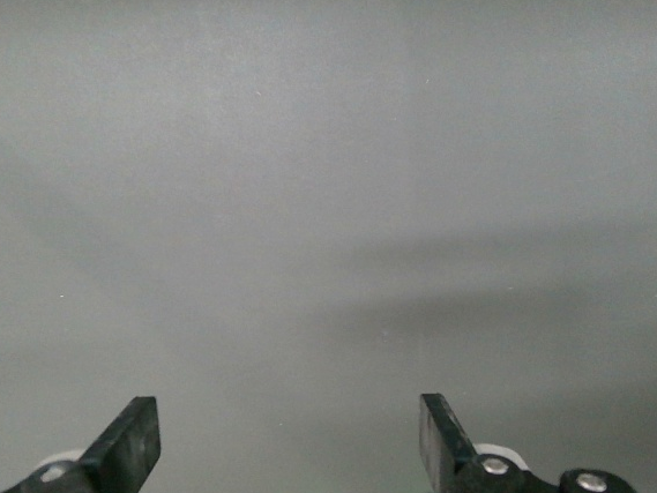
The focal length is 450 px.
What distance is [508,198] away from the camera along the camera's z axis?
509mm

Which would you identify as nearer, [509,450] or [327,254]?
[327,254]

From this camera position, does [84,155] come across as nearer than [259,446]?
Yes

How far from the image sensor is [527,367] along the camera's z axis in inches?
21.83

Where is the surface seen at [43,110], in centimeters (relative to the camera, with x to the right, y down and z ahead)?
(-31.6, -15.1, 48.8)

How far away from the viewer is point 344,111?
0.49m

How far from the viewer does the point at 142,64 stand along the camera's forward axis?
0.48 m

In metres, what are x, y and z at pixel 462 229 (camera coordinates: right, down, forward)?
(0.153, -0.020, 0.517)

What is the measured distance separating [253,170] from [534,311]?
0.37 m

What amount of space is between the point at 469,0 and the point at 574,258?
0.31 meters

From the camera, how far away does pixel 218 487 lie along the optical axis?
1.954 ft

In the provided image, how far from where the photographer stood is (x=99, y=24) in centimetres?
47.0

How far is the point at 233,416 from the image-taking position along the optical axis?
0.57 m

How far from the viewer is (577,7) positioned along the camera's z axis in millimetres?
466

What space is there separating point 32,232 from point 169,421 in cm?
28.9

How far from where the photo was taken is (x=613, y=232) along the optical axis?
517 millimetres

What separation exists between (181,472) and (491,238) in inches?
19.81

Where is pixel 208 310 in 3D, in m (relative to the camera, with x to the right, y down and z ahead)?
(-0.146, 0.077, 0.539)

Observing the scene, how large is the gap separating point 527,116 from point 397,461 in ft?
1.49

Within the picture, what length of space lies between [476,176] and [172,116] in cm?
34.3
